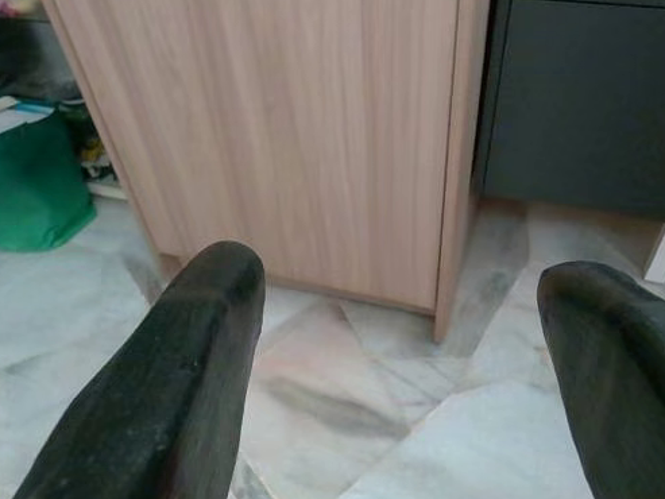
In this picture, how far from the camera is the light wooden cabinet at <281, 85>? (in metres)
0.72 m.
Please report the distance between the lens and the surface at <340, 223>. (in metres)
Looks like 0.85 m.
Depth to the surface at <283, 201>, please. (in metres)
Somewhere near 0.86 m.
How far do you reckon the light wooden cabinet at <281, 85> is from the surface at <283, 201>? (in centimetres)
Best guess: 20 cm.
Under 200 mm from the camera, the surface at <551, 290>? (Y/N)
Y
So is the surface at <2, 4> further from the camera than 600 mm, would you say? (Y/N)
Y
